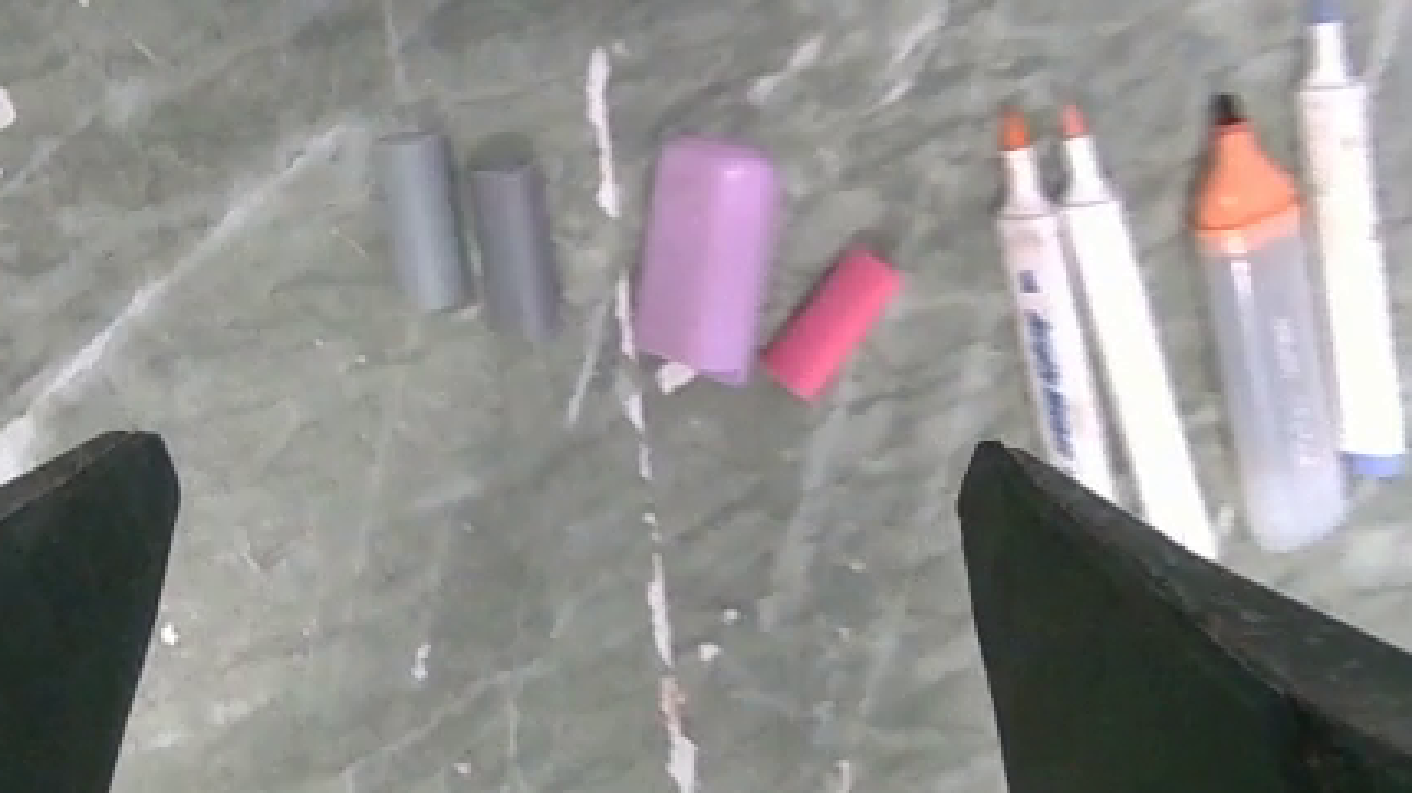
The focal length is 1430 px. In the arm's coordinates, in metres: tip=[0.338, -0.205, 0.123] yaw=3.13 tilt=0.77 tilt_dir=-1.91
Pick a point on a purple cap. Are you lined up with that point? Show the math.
Purple cap: at (719, 192)
Where the gripper would land if lowered vertically: (409, 290)
Offset right in the picture ≈ 0.052 m
Offset up in the picture ≈ 0.019 m
Picture right, in the arm's axes = (cos(yaw), sin(yaw)) = (cos(3.13), sin(3.13)) = (-1.000, 0.012)
Picture up, in the arm's axes = (-sin(yaw), cos(yaw)) = (-0.012, -1.000)
Move = offset right × picture right + offset up × picture up = 0.052 × (-1.000, 0.012) + 0.019 × (-0.012, -1.000) = (-0.052, -0.018) m
Target = tip + move = (0.338, -0.205) + (-0.052, -0.018) = (0.286, -0.223) m
Length of the move = √((-0.052)² + (-0.018)²) = 0.055 m
Lined up (within 0.02 m)? 0.055 ≥ 0.02, so no
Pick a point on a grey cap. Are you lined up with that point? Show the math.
Grey cap: at (409, 156)
Where the gripper would land if lowered vertically: (409, 290)
Offset right in the picture ≈ 0.001 m
Offset up in the picture ≈ 0.024 m
Picture right, in the arm's axes = (cos(yaw), sin(yaw)) = (cos(3.13), sin(3.13)) = (-1.000, 0.012)
Picture up, in the arm's axes = (-sin(yaw), cos(yaw)) = (-0.012, -1.000)
Move = offset right × picture right + offset up × picture up = 0.001 × (-1.000, 0.012) + 0.024 × (-0.012, -1.000) = (-0.001, -0.024) m
Target = tip + move = (0.338, -0.205) + (-0.001, -0.024) = (0.337, -0.229) m
Length of the move = √((-0.001)² + (-0.024)²) = 0.024 m
Lined up (within 0.02 m)? 0.024 ≥ 0.02, so no
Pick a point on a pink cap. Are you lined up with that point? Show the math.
Pink cap: at (827, 330)
Where the gripper would land if lowered vertically: (409, 290)
Offset right in the picture ≈ 0.079 m
Offset up in the picture ≈ -0.010 m
Picture right, in the arm's axes = (cos(yaw), sin(yaw)) = (cos(3.13), sin(3.13)) = (-1.000, 0.012)
Picture up, in the arm's axes = (-sin(yaw), cos(yaw)) = (-0.012, -1.000)
Move = offset right × picture right + offset up × picture up = 0.079 × (-1.000, 0.012) + (-0.010) × (-0.012, -1.000) = (-0.079, 0.011) m
Target = tip + move = (0.338, -0.205) + (-0.079, 0.011) = (0.259, -0.194) m
Length of the move = √((-0.079)² + 0.011²) = 0.080 m
Lined up (within 0.02 m)? 0.080 ≥ 0.02, so no
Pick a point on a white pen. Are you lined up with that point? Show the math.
White pen: at (1331, 93)
Where the gripper would land if lowered vertically: (409, 290)
Offset right in the picture ≈ 0.193 m
Offset up in the picture ≈ 0.036 m
Picture right, in the arm's axes = (cos(yaw), sin(yaw)) = (cos(3.13), sin(3.13)) = (-1.000, 0.012)
Picture up, in the arm's axes = (-sin(yaw), cos(yaw)) = (-0.012, -1.000)
Move = offset right × picture right + offset up × picture up = 0.193 × (-1.000, 0.012) + 0.036 × (-0.012, -1.000) = (-0.193, -0.034) m
Target = tip + move = (0.338, -0.205) + (-0.193, -0.034) = (0.145, -0.239) m
Length of the move = √((-0.193)² + (-0.034)²) = 0.196 m
Lined up (within 0.02 m)? 0.196 ≥ 0.02, so no
